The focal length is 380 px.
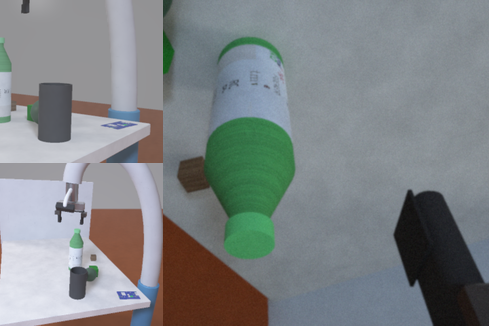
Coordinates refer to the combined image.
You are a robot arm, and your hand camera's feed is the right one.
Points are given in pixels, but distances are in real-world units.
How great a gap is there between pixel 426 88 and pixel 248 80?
0.679 feet

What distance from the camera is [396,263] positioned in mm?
660

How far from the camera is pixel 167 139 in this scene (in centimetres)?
40.6

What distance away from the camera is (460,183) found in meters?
0.531

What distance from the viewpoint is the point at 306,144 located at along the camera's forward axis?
44.2cm

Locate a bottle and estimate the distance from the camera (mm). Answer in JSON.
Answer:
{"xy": [249, 144], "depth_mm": 238}

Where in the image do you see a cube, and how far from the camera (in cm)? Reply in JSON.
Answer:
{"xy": [192, 174], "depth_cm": 41.1}

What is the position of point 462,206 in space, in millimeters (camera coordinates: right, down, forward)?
(193, 63, 568)

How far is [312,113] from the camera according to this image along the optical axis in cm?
41.3

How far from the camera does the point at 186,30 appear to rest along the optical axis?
32.6 centimetres

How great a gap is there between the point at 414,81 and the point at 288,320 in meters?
0.483

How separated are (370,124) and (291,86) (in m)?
0.105

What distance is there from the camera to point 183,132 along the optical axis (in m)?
0.404

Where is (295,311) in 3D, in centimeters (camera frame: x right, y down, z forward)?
(-5.6, 26.9, 68.0)

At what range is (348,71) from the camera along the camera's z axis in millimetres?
383
